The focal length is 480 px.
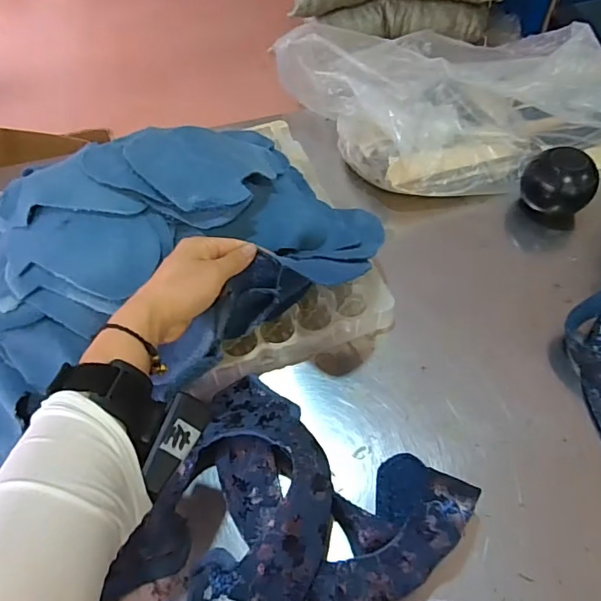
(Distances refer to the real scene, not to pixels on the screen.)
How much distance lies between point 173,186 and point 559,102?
21.48 inches

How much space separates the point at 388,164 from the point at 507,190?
0.163 m

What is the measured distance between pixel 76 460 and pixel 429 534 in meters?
0.248

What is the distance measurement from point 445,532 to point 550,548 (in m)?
0.100

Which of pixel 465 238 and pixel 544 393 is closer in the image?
pixel 544 393

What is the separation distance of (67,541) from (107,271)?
229 mm

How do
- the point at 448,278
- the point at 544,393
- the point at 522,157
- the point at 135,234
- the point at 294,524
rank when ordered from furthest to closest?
the point at 522,157 → the point at 448,278 → the point at 544,393 → the point at 135,234 → the point at 294,524

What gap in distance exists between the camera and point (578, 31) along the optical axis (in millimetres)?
700

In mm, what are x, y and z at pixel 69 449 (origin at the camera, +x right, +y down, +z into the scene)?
(-124, 80, 258)

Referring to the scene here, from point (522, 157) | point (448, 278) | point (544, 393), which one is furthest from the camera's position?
point (522, 157)

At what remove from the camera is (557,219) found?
0.604 meters

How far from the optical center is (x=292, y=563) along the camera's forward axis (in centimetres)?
36.7

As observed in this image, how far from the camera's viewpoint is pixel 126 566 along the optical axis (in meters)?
0.383

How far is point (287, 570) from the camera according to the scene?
36.5cm

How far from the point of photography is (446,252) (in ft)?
1.945

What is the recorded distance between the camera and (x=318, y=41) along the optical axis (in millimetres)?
638

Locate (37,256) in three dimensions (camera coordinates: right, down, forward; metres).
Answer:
(-0.231, -0.040, 0.419)

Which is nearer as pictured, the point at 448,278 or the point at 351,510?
the point at 351,510

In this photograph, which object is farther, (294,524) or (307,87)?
(307,87)

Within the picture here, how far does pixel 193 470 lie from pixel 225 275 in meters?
0.172

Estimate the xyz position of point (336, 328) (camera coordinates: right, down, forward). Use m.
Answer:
(0.036, 0.027, 0.488)

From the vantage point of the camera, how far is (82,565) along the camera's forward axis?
0.777ft

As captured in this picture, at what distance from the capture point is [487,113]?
66.6 centimetres
